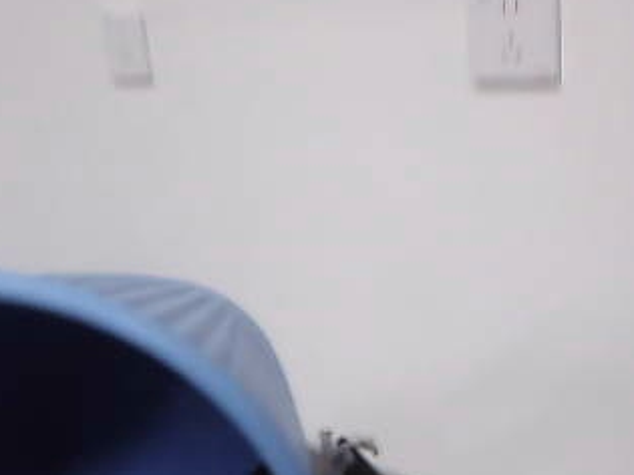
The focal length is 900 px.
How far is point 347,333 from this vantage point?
102.1cm

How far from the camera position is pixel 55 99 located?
125.7cm

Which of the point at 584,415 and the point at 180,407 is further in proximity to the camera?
the point at 584,415

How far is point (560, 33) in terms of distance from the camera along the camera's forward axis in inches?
29.86

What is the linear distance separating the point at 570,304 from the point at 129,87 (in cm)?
61.3

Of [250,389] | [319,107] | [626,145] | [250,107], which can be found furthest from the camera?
[250,107]

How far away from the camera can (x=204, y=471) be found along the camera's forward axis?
0.194m

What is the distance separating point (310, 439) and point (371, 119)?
0.425 metres

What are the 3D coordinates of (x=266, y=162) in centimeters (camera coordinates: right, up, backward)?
(-5.6, 8.4, -102.0)

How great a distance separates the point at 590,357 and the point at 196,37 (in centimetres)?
55.3

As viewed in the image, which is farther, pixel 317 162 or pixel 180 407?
pixel 317 162

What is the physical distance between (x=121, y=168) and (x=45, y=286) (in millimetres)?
1128

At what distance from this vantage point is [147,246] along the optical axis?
1.220 metres

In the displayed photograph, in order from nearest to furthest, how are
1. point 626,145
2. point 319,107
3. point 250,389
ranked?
point 250,389 < point 626,145 < point 319,107

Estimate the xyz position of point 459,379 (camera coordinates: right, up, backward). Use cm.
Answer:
(14.8, -14.8, -93.3)

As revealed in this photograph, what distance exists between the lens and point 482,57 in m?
0.807

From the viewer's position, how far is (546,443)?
2.887 feet

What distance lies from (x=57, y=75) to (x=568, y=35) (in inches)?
28.97

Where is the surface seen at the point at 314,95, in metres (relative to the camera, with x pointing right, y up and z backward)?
(-0.002, 0.146, -0.945)

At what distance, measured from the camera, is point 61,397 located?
18.4 cm

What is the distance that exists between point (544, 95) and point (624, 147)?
8.2cm

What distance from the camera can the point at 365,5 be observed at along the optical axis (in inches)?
34.43

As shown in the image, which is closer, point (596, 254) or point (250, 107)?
point (596, 254)
